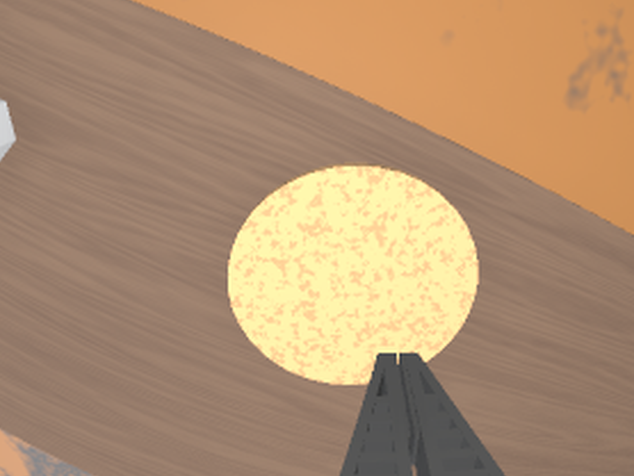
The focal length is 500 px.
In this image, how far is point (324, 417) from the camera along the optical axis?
0.685 feet

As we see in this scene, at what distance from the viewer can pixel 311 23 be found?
14.6 cm

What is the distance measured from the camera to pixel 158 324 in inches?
7.51

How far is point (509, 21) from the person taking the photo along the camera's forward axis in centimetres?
14.3

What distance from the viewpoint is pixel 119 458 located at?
0.227 metres

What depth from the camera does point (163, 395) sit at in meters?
0.206

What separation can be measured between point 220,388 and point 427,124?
13.5 cm

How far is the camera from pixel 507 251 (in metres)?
0.176

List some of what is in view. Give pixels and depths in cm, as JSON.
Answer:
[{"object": "coaster", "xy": [352, 272], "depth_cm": 17.5}]

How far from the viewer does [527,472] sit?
0.228 meters

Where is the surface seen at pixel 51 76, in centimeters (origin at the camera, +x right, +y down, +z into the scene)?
(-9.4, -5.4, 15.2)

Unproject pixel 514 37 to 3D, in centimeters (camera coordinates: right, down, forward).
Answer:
(6.5, -6.4, 14.5)
